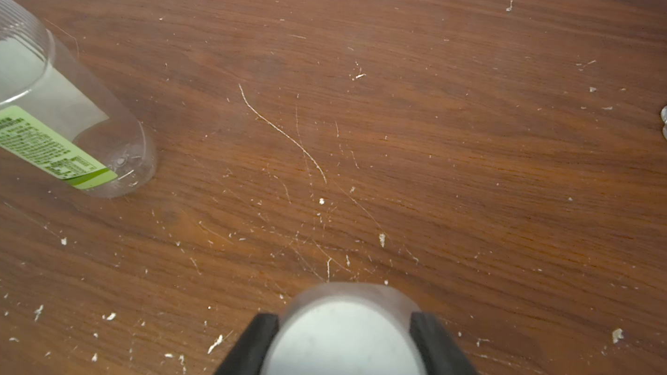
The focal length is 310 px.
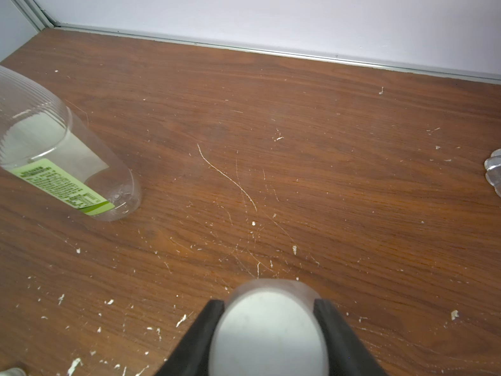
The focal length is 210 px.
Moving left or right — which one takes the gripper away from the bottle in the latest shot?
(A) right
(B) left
(A)
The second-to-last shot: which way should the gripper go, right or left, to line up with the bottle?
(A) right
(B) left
(B)
